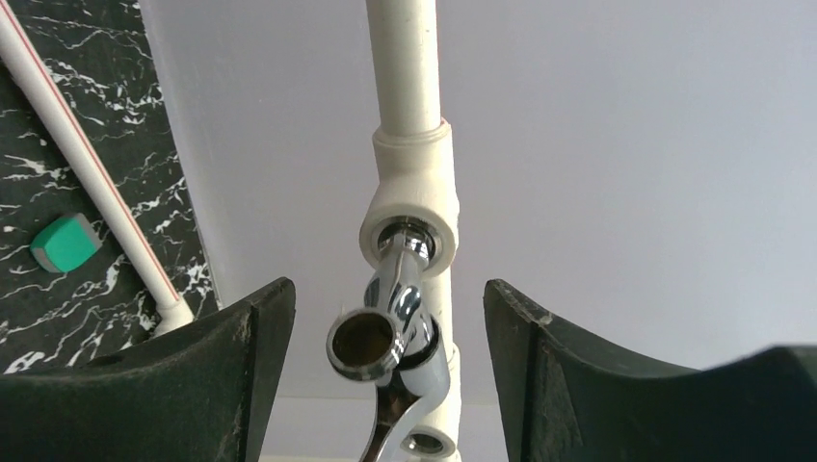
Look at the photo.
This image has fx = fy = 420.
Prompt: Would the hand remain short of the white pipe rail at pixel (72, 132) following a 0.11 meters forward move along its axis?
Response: Yes.

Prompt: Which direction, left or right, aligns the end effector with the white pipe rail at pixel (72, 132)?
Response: Left.

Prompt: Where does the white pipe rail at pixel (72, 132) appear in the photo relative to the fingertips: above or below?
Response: Above.

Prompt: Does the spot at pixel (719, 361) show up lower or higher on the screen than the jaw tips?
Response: Lower.

